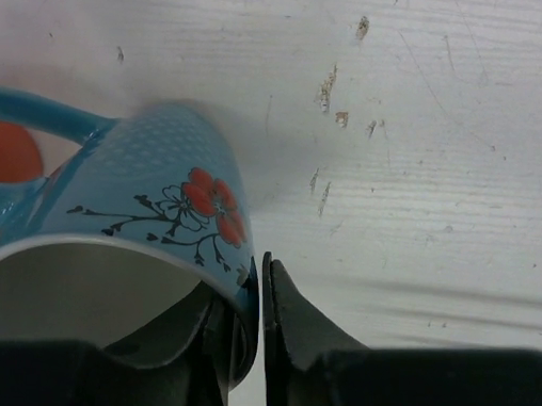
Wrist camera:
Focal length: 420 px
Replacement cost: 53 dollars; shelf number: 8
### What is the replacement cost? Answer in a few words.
53 dollars

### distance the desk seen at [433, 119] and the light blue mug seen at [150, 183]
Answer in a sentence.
I'd say 12.9 centimeters.

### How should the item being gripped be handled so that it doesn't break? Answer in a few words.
Grip it gently but firmly.

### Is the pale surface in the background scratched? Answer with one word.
Yes

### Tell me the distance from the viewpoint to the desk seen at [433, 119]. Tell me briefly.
Maybe 18.5 centimeters.

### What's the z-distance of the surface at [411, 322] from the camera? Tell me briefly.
Looks like 22.6 centimeters.

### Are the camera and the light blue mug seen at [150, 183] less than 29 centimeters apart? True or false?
true

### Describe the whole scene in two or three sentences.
A dark gripper is closed on the rim of a light blue mug with a red flower design. Behind it is a white surface with scratches and chipped spots. Part of something orange-red shows near the mug's handle at the left edge.

